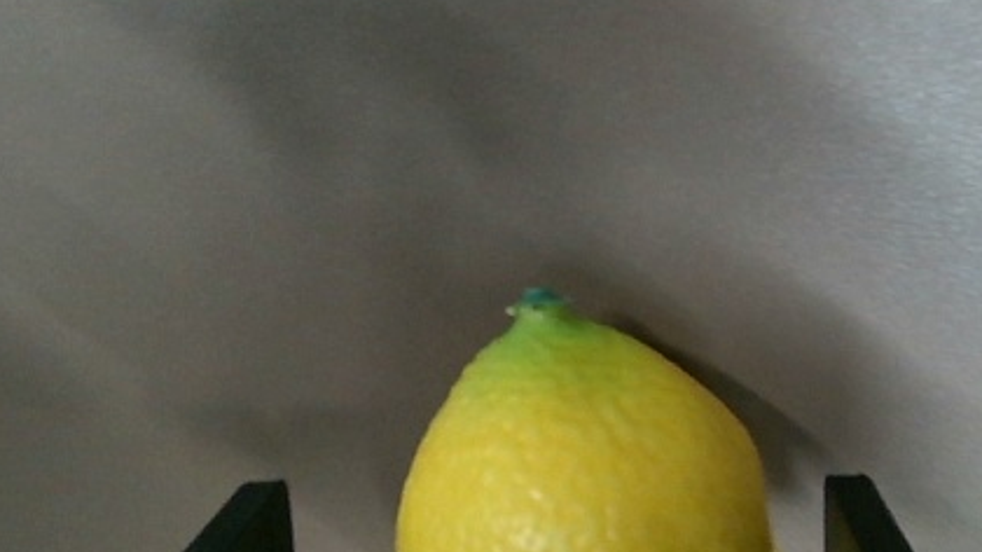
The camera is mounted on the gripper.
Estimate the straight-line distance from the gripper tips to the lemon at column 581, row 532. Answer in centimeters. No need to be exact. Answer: I'd put it at 5 cm.
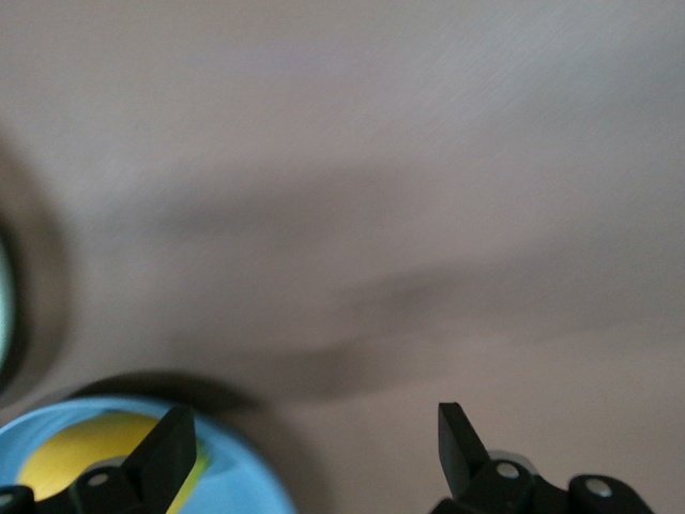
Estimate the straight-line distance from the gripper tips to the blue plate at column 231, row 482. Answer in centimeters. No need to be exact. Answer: I'd put it at 13 cm.
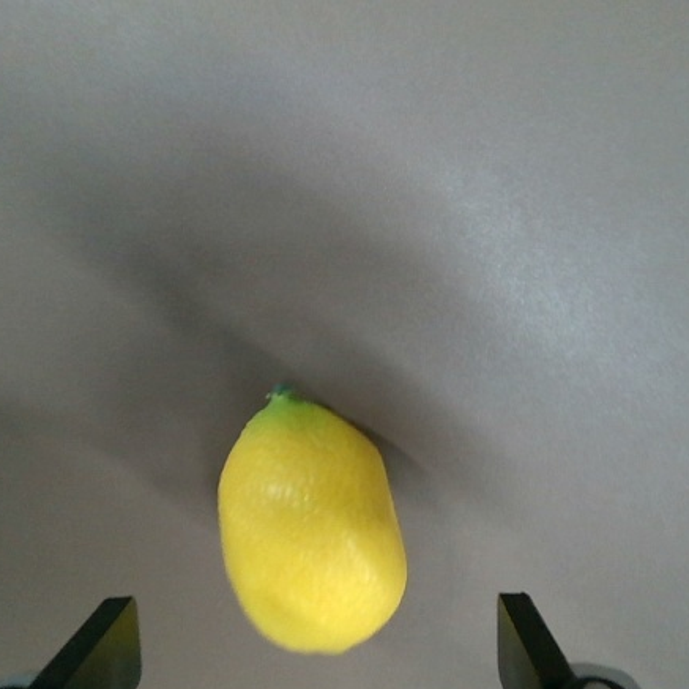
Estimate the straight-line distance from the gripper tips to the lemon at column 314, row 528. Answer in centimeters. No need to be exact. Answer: I'd put it at 3 cm.
